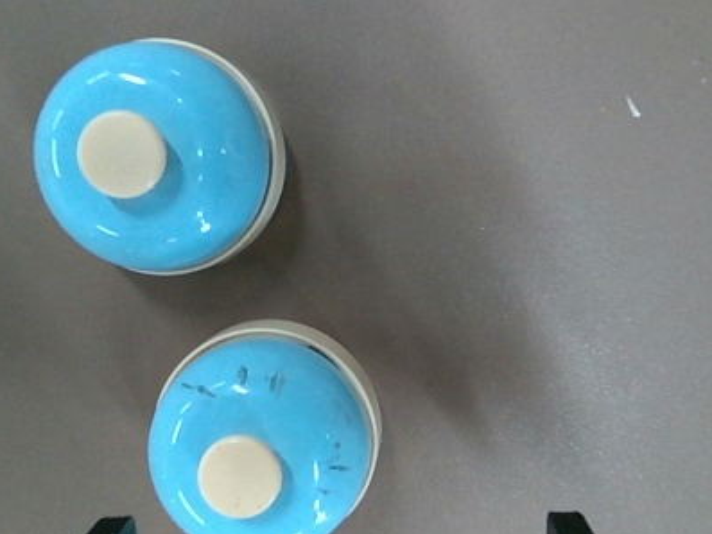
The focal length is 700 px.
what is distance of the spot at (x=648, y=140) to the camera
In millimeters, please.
about 190 millimeters
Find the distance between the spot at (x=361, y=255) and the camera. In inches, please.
about 7.8 inches
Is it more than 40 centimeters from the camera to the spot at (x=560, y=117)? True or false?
false
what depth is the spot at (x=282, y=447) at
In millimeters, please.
about 166 millimeters
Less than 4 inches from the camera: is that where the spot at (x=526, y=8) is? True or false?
false
